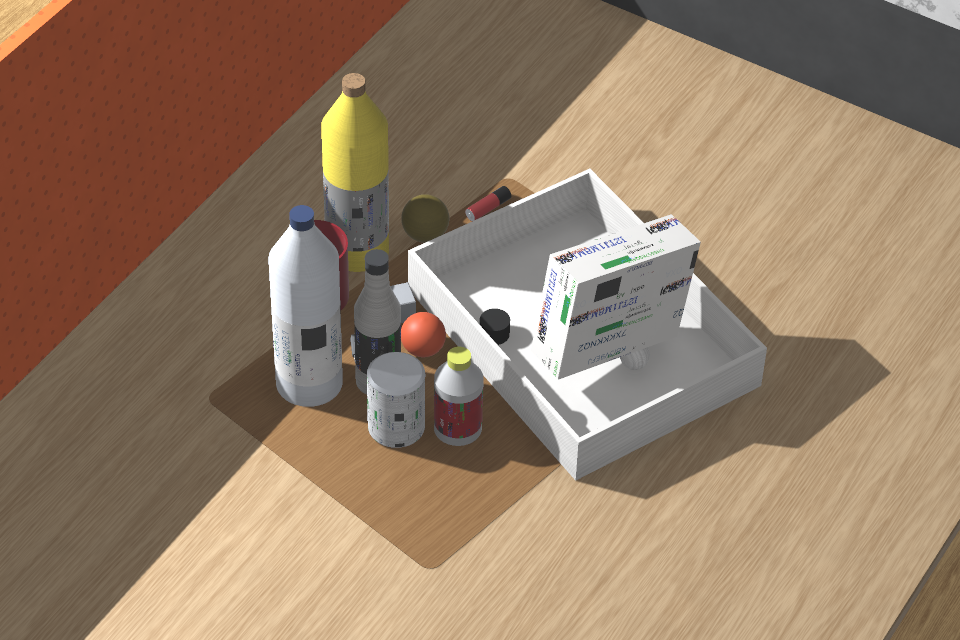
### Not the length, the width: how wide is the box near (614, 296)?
0.22m.

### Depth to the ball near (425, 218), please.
3.41m.

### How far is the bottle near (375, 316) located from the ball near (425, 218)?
0.29m.

